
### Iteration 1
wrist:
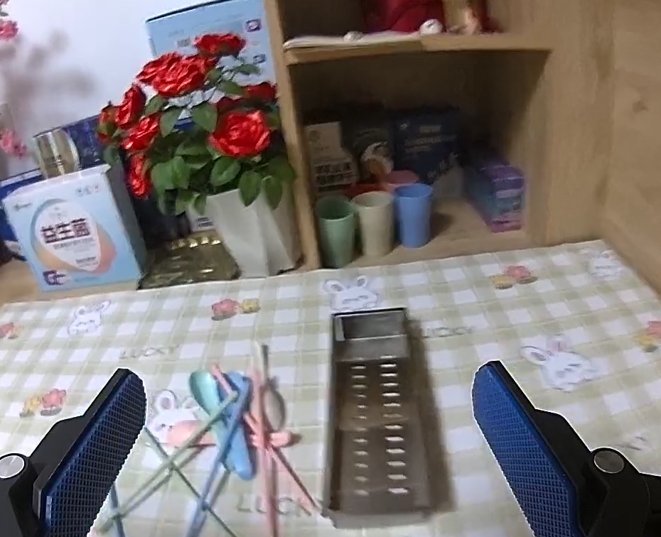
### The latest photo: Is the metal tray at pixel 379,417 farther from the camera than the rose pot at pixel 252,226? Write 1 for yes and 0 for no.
0


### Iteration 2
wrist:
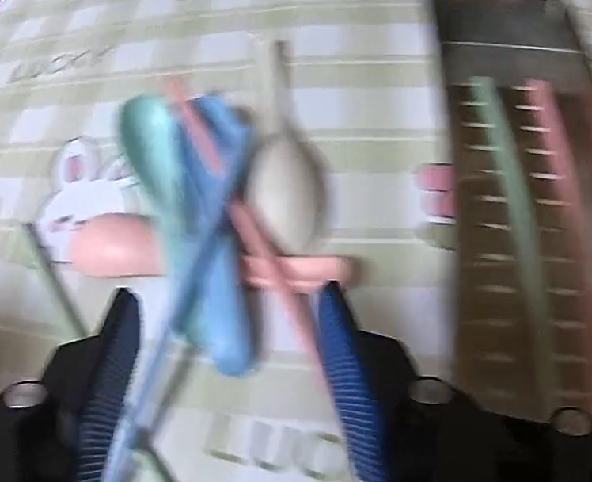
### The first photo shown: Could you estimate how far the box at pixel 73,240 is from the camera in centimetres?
about 78.0cm


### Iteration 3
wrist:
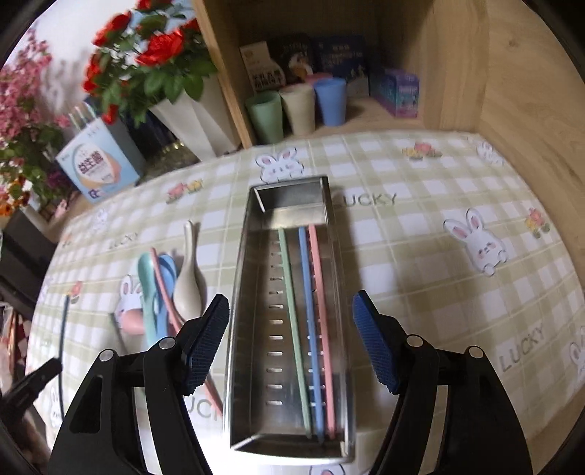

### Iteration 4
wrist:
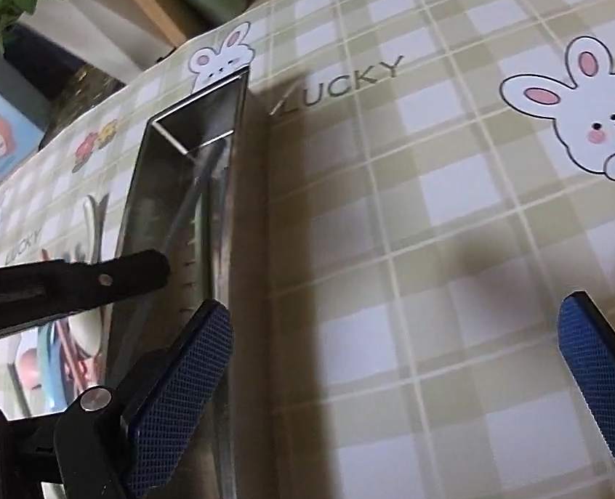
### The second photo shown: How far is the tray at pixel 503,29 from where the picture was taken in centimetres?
about 27.0cm


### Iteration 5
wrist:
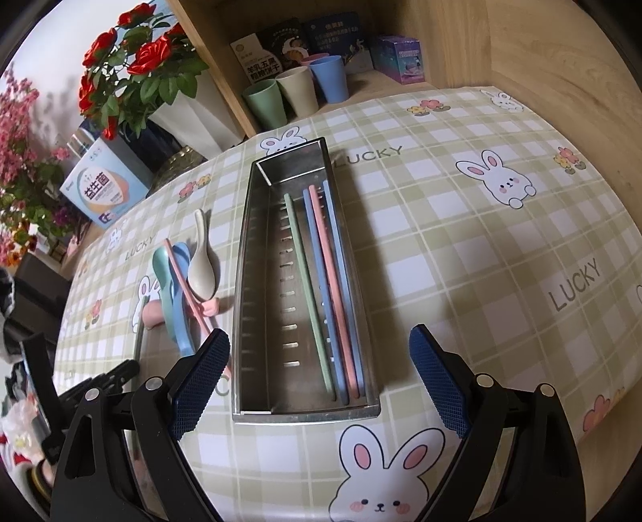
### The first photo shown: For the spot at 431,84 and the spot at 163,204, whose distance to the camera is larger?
the spot at 431,84

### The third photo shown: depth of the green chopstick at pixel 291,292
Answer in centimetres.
about 22.2cm


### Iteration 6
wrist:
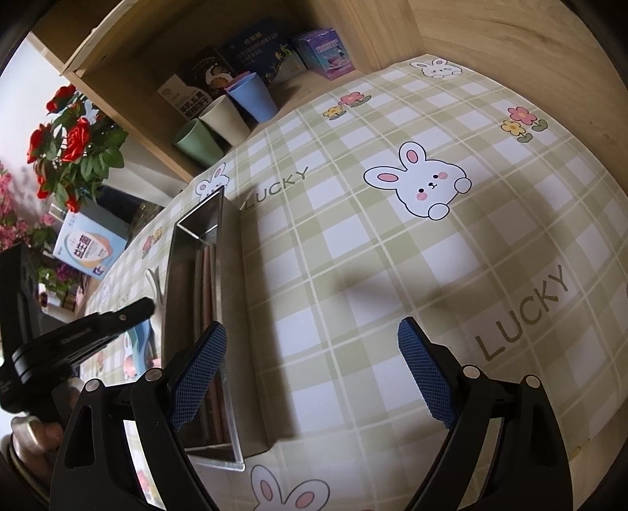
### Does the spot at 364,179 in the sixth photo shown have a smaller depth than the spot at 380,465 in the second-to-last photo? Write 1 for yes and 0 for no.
0

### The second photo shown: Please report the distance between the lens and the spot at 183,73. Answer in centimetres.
about 30.4cm

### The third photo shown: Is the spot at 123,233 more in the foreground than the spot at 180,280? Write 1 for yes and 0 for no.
0

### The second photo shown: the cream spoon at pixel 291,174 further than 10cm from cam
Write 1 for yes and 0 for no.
1

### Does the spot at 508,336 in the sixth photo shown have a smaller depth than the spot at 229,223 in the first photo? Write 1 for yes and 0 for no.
1

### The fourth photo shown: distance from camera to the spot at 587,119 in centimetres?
about 18.7cm

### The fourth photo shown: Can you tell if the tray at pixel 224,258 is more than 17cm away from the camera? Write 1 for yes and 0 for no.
1

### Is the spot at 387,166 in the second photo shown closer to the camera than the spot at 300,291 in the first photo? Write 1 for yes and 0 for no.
1

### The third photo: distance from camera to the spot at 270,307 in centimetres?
about 22.0cm

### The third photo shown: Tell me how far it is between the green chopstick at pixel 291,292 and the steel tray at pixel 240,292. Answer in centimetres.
about 5.4cm

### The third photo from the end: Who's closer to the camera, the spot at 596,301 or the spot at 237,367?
the spot at 596,301

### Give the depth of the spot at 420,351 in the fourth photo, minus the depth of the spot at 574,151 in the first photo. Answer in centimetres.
-45.2cm

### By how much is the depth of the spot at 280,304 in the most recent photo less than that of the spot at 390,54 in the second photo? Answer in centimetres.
8.3cm

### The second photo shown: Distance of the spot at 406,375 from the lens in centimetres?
about 8.9cm

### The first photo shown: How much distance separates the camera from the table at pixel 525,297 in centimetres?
about 60.4cm

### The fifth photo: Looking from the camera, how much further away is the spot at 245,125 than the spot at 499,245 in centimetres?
about 21.9cm

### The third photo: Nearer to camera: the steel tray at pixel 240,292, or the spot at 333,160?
the steel tray at pixel 240,292

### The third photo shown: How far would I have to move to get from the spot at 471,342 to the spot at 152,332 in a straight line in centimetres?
about 33.2cm

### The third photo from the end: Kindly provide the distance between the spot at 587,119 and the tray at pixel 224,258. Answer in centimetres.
about 19.2cm

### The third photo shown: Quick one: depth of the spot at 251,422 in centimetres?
about 15.3cm

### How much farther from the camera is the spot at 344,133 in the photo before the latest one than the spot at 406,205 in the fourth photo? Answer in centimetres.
11.4cm

